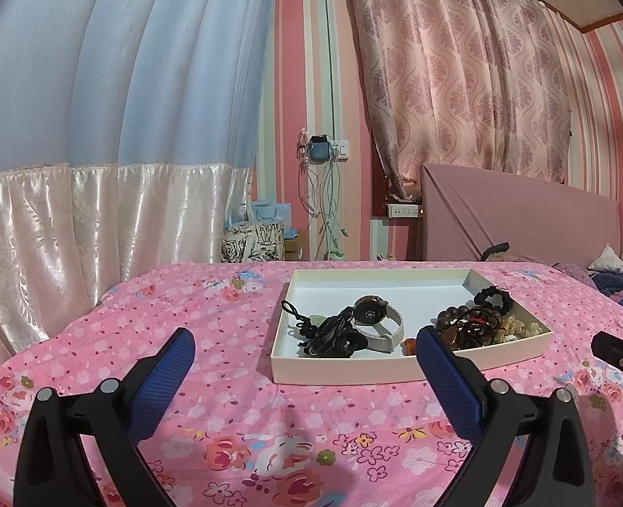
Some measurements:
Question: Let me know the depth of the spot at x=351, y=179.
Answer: ~119.4cm

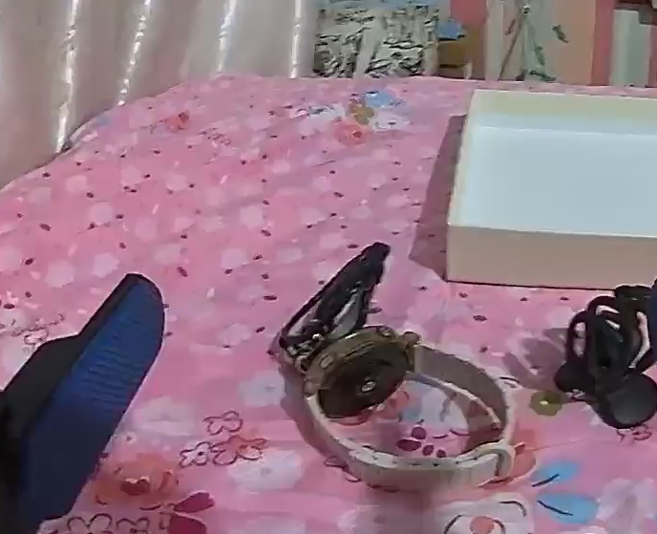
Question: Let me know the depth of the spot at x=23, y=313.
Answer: ~27.4cm

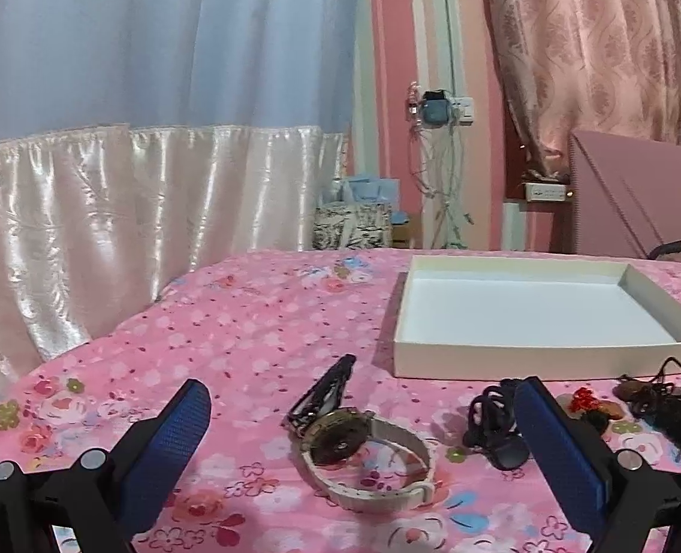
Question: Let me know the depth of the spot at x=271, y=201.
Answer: ~74.7cm

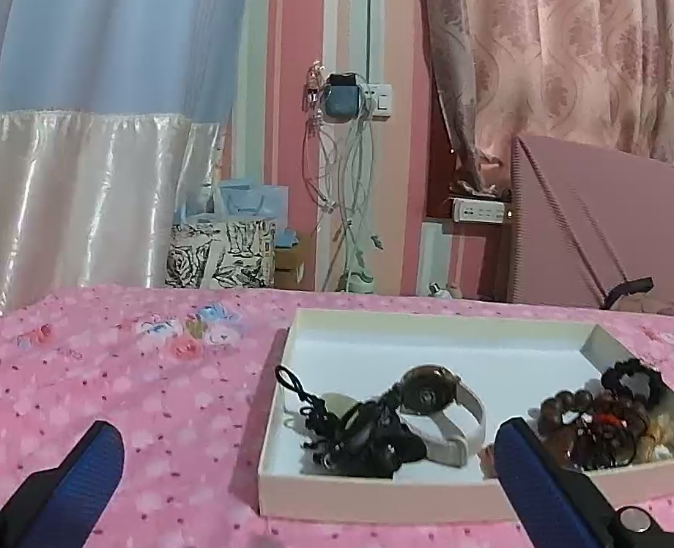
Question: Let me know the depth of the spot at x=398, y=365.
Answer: ~40.2cm

